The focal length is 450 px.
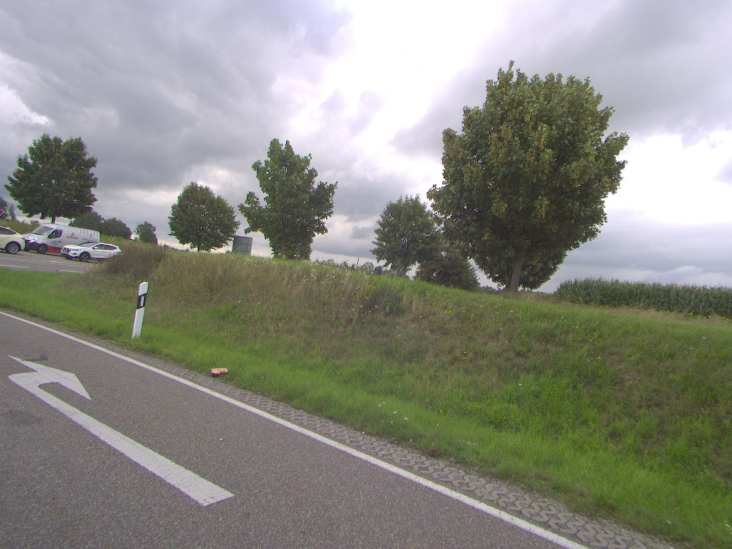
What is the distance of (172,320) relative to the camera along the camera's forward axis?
11013 mm

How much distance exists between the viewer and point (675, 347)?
6305 mm

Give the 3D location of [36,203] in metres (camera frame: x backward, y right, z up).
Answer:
(-45.56, -32.40, 6.73)

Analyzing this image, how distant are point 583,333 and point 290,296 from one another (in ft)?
22.2

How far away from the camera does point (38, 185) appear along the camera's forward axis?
45656mm

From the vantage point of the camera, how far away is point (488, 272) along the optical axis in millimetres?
37749

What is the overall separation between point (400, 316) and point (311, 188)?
48.8ft

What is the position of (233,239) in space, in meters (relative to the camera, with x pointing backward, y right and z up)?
(-65.44, -19.02, 4.87)

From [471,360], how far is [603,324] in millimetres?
2273

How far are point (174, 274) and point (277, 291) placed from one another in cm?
451

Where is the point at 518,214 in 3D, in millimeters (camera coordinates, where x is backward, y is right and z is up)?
(-19206, 6536, 2449)

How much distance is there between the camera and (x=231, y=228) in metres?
63.2

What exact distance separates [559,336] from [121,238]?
6624cm

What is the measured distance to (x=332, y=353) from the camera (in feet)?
27.9

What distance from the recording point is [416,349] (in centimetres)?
807

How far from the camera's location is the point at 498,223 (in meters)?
18.1

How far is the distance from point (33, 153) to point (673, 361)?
56.0 meters

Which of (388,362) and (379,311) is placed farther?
(379,311)

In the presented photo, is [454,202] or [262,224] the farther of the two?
[262,224]

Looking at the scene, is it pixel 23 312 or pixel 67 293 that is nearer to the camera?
pixel 23 312

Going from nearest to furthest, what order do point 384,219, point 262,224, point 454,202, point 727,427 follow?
1. point 727,427
2. point 454,202
3. point 262,224
4. point 384,219

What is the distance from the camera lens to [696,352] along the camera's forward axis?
611 cm

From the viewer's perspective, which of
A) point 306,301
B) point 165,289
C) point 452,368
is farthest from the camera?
point 165,289
